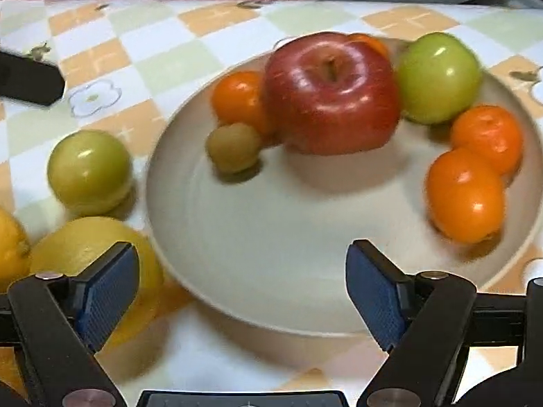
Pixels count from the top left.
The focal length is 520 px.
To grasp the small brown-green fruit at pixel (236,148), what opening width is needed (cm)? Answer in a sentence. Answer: In reality, the small brown-green fruit at pixel (236,148) is 2.9 centimeters wide.
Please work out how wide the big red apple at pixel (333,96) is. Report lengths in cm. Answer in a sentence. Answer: The big red apple at pixel (333,96) is roughly 6.5 centimeters across.
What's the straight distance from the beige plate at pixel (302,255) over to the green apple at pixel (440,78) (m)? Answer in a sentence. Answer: The straight-line distance between the beige plate at pixel (302,255) and the green apple at pixel (440,78) is 0.112 meters.
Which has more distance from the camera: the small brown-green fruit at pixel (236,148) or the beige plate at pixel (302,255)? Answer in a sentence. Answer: Looking at the beige plate at pixel (302,255) and the small brown-green fruit at pixel (236,148), the one further back is the small brown-green fruit.
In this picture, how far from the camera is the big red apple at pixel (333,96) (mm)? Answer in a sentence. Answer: Relative to the camera, the big red apple at pixel (333,96) sits at a depth of 233 millimeters.
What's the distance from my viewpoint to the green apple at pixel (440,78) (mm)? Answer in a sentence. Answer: The estimated depth of the green apple at pixel (440,78) from the camera is 249 millimeters.
